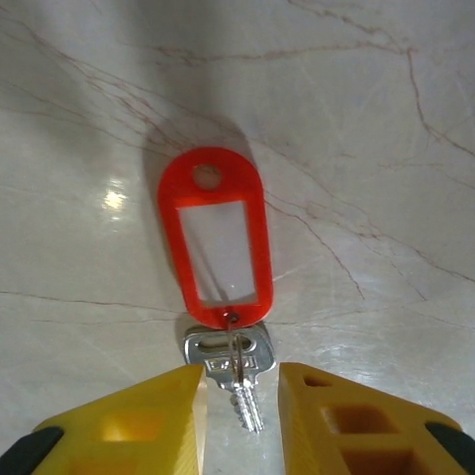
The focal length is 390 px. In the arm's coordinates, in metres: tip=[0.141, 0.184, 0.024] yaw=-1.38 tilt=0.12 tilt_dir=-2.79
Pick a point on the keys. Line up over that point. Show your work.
Keys: pixel (229, 358)
Going straight down, the gripper lands at: (240, 338)
Gap right in the picture ≈ -0.003 m
Gap up in the picture ≈ -0.007 m
Picture right, in the arm's axes = (cos(yaw), sin(yaw)) = (cos(-1.38), sin(-1.38)) = (0.190, -0.982)
Picture up, in the arm's axes = (-sin(yaw), cos(yaw)) = (0.982, 0.190)
Move = gap right × picture right + gap up × picture up = -0.003 × (0.190, -0.982) + (-0.007) × (0.982, 0.190) = (-0.007, 0.002) m
Goal = tip + move = (0.141, 0.184) + (-0.007, 0.002) = (0.134, 0.186) m
Distance to move = √((-0.007)² + 0.002²) = 0.007 m
Lined up already (within 0.02 m)? 0.007 < 0.02, so yes
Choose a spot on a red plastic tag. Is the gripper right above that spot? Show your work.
Red plastic tag: pixel (216, 237)
Going straight down, the gripper lands at: (240, 338)
Gap right in the picture ≈ -0.005 m
Gap up in the picture ≈ 0.032 m
Picture right, in the arm's axes = (cos(yaw), sin(yaw)) = (cos(-1.38), sin(-1.38)) = (0.190, -0.982)
Picture up, in the arm's axes = (-sin(yaw), cos(yaw)) = (0.982, 0.190)
Move = gap right × picture right + gap up × picture up = -0.005 × (0.190, -0.982) + 0.032 × (0.982, 0.190) = (0.030, 0.011) m
Goal = tip + move = (0.141, 0.184) + (0.030, 0.011) = (0.171, 0.195) m
Distance to move = √(0.030² + 0.011²) = 0.032 m
Lined up (within 0.02 m)? 0.032 ≥ 0.02, so no
